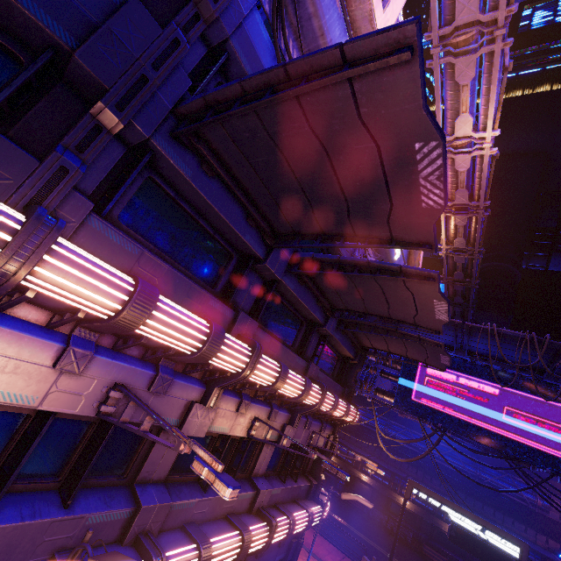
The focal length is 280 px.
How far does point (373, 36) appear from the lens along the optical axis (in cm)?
306

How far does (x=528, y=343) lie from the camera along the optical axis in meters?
13.0

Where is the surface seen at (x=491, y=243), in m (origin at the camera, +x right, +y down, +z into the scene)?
(47.75, -8.44, 63.53)

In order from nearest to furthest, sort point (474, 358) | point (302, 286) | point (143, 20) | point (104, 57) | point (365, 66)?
point (365, 66) → point (104, 57) → point (143, 20) → point (302, 286) → point (474, 358)

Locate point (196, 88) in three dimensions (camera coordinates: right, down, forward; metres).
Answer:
(-1.77, -4.08, 5.95)

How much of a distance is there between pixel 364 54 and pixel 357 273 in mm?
5208

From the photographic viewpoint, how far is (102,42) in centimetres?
408

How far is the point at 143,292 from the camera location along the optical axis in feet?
14.6

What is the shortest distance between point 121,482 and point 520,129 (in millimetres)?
81097

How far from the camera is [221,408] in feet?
25.1

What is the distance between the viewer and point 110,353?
17.0 feet

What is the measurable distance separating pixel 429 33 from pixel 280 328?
13417mm

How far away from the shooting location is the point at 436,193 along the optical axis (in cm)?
448

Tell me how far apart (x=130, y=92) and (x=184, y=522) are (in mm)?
9685

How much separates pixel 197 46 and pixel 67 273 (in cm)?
540

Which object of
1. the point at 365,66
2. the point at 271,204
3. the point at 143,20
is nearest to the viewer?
the point at 365,66

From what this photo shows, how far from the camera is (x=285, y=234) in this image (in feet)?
25.6

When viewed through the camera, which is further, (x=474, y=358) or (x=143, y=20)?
(x=474, y=358)

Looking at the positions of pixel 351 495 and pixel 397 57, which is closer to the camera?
pixel 397 57

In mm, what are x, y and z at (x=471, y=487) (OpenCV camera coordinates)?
(21506, 23384, 31641)

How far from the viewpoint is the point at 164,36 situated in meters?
4.65

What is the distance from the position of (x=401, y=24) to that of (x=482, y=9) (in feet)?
43.9

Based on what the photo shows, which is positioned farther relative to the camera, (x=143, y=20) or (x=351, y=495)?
(x=351, y=495)
